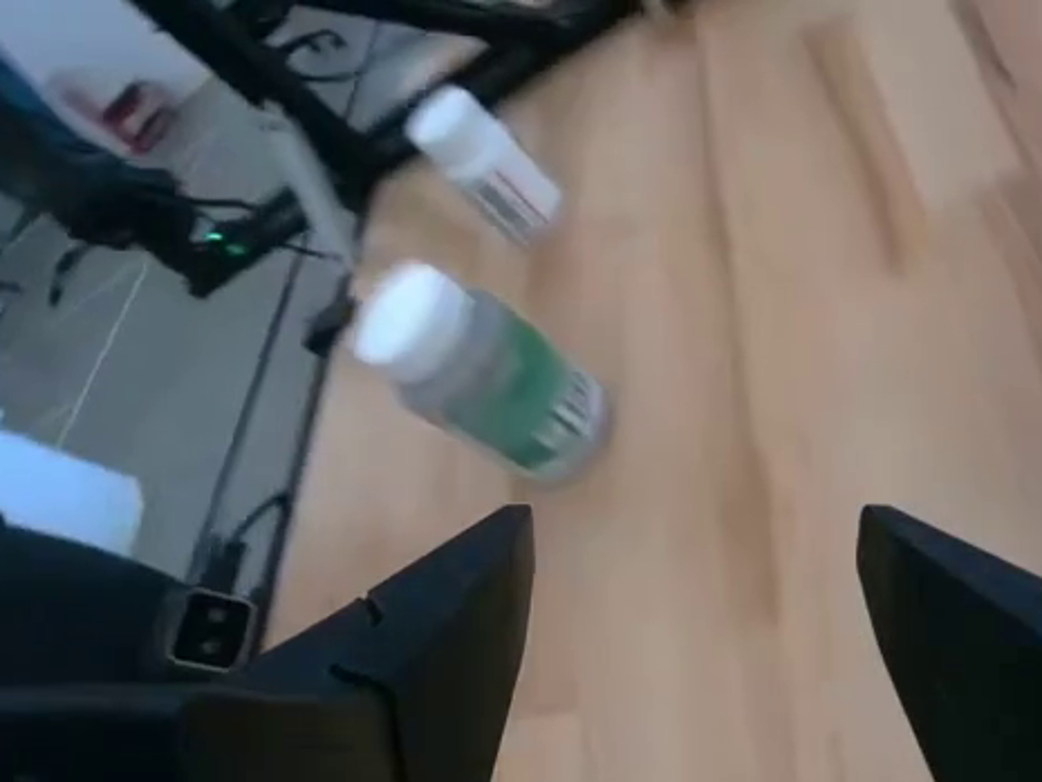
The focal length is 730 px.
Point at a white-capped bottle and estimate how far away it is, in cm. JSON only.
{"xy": [473, 366], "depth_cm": 30.5}
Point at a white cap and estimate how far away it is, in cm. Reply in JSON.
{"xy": [408, 337], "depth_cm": 29.1}
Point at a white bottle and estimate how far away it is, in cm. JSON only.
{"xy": [458, 135], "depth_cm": 42.4}
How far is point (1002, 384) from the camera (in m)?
0.268
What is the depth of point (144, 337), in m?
3.329
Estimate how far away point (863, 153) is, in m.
0.360
